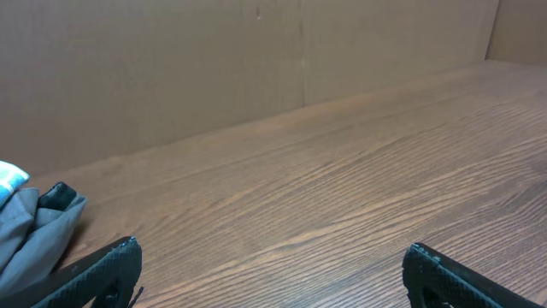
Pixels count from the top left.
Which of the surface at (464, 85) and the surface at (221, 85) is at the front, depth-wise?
surface at (221, 85)

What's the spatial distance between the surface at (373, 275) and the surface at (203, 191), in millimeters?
266

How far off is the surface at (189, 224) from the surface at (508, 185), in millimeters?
430

